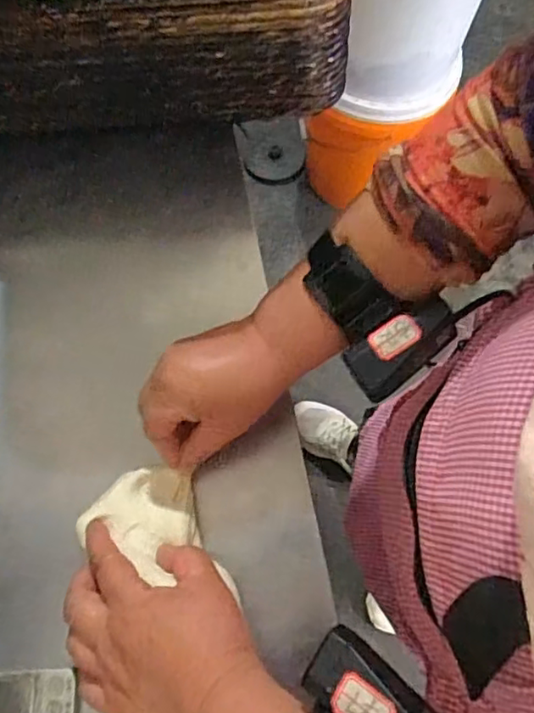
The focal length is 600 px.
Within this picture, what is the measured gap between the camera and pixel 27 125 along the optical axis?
0.507 metres

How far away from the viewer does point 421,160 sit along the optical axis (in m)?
0.327

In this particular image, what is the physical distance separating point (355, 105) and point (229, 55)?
67.6 centimetres

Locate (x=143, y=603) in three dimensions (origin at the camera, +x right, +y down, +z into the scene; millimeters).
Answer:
(-71, 140, 360)

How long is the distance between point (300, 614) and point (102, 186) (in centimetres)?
41.5

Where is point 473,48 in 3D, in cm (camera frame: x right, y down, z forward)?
(62.2, -93.4, 173.2)

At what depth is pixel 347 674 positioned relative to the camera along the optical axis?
1.000 ft

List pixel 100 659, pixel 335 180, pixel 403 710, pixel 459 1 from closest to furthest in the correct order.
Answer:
pixel 403 710 < pixel 100 659 < pixel 459 1 < pixel 335 180

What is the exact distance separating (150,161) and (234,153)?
0.266 feet

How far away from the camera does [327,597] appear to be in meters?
0.436

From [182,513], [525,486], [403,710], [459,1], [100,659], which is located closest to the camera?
[525,486]

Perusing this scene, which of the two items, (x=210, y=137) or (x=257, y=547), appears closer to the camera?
(x=257, y=547)

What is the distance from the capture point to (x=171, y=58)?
1.500ft

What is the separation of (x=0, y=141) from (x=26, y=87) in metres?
0.062

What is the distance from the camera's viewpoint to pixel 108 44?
1.447 feet

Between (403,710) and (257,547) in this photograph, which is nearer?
(403,710)

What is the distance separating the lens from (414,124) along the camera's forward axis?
3.721 ft

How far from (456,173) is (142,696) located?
33.8cm

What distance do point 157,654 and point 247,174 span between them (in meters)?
1.281

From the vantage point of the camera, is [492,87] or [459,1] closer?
[492,87]

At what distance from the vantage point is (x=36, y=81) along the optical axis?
470 mm

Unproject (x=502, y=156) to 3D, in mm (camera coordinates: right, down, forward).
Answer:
(124, -107, 307)

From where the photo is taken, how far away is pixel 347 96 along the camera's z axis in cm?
104.8
